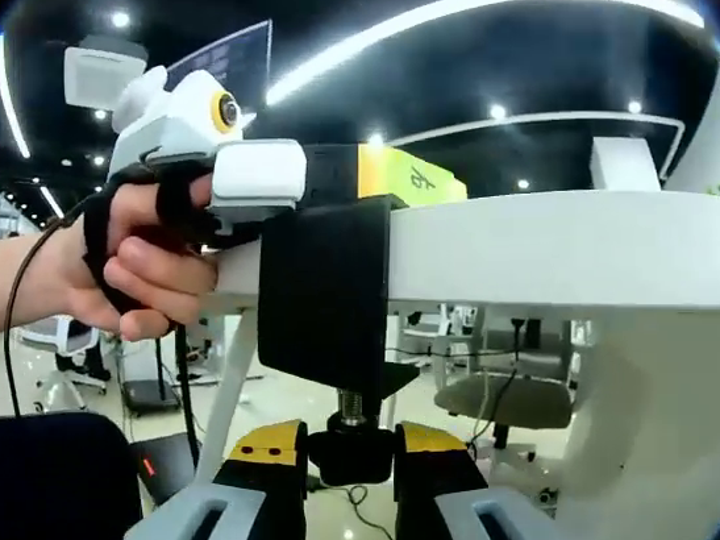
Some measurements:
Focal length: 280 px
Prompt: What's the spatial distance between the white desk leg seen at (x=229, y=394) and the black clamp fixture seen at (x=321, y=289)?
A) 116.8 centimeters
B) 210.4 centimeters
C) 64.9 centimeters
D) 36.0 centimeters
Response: C

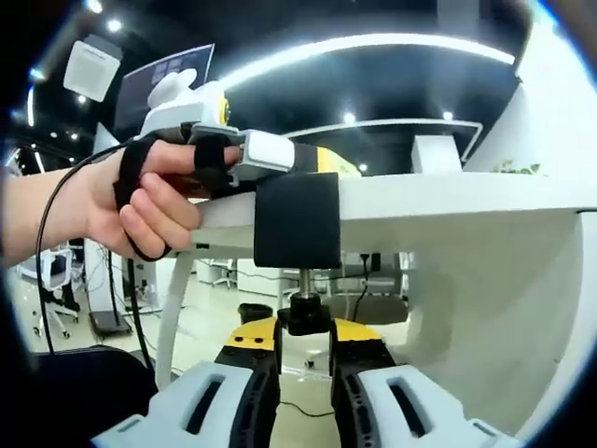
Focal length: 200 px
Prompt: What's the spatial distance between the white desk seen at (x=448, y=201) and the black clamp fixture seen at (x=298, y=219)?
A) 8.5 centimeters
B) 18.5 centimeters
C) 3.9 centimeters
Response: A

